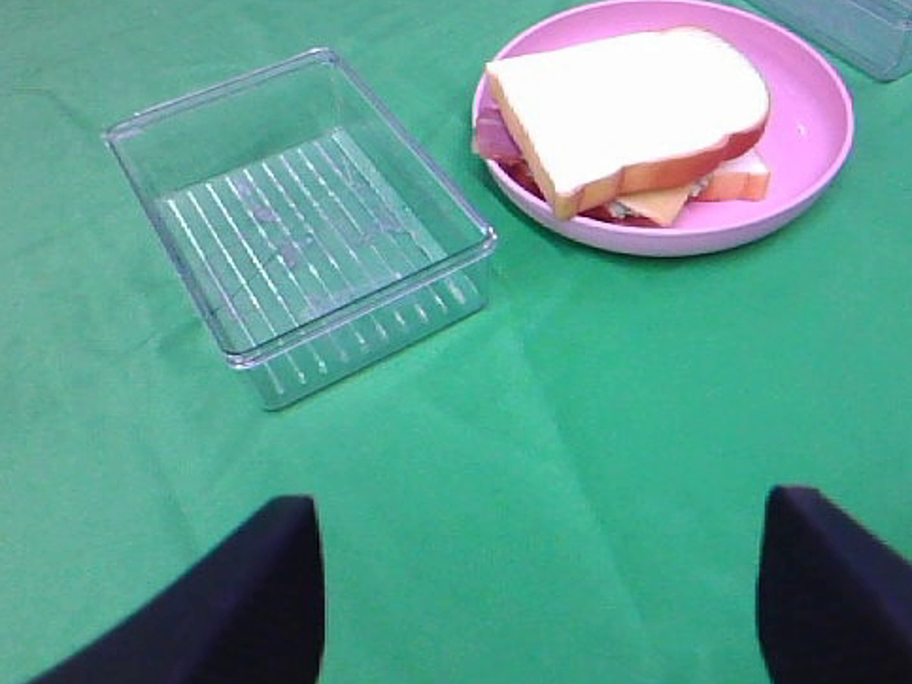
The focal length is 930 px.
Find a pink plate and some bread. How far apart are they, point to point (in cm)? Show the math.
Pink plate: pixel (810, 127), depth: about 53.7 cm
Bread: pixel (639, 112), depth: about 48.8 cm
Offset in the image plane: about 10.4 cm
Depth offset = 53.7 - 48.8 = 4.9 cm
Total distance = sqrt(offset in the image plane^2 + depth offset^2) = sqrt(10.4^2 + 4.9^2) = 11.5 cm
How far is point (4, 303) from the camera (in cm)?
48.2
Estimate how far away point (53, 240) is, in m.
0.51
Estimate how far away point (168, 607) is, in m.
0.09
